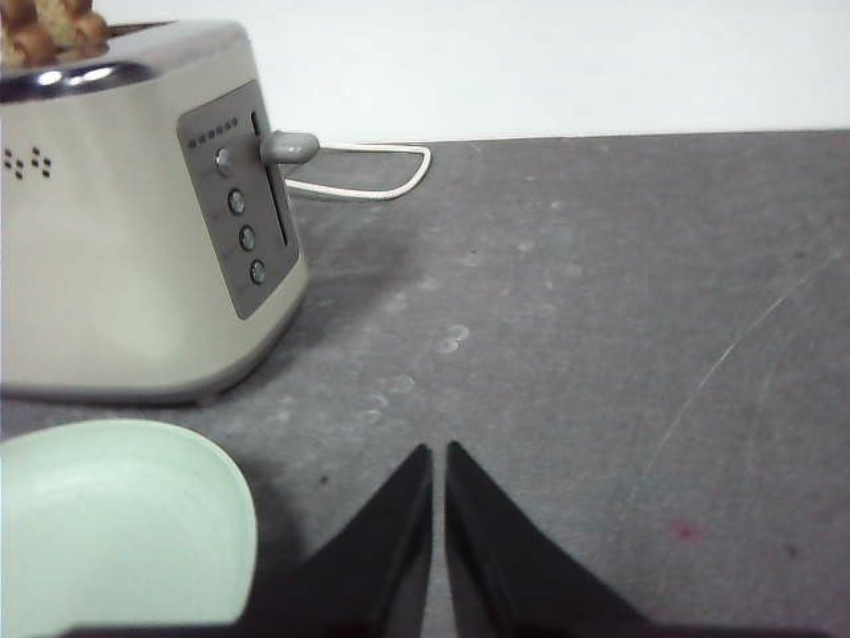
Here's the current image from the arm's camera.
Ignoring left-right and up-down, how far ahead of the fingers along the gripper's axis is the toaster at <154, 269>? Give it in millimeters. 175 mm
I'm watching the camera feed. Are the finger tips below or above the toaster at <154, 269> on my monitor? Below
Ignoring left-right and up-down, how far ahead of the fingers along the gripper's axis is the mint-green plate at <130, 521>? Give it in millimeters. 119 mm
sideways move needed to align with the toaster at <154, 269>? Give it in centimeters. 13.6 cm left
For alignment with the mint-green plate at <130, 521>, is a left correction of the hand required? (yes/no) Yes
